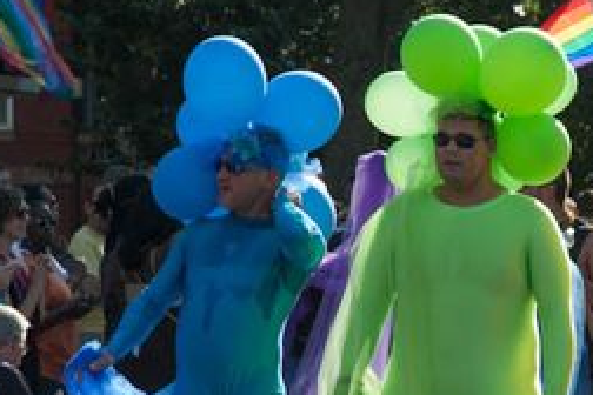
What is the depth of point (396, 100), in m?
18.390
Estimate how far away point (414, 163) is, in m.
18.287
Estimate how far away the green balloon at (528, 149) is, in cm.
1772.7
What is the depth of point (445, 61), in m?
17.550
